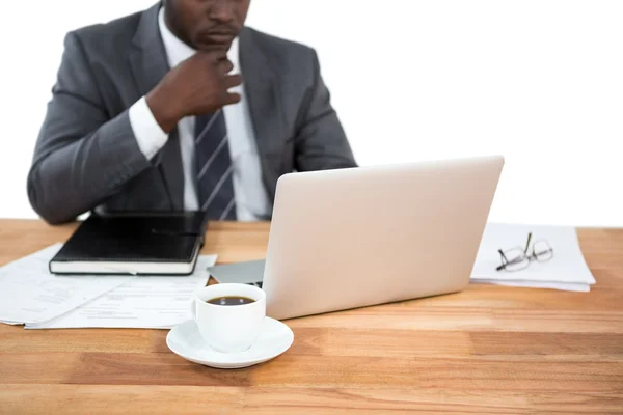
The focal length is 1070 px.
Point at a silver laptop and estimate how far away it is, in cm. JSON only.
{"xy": [372, 234], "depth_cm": 139.8}
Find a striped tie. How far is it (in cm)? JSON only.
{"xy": [214, 167], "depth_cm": 205.9}
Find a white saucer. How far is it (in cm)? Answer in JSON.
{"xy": [212, 358], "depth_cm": 126.6}
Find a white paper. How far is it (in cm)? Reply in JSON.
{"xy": [140, 303], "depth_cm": 145.1}
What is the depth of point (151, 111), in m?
1.804
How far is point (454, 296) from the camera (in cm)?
151.9
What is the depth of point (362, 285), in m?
1.436
